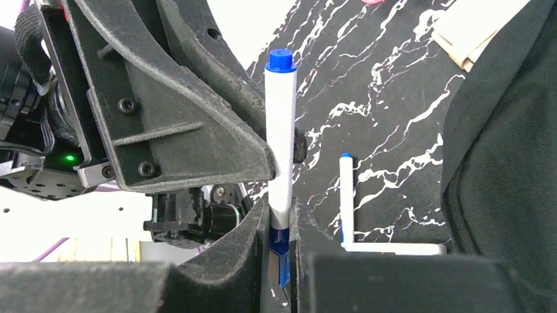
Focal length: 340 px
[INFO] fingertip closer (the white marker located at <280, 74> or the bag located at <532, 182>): the white marker
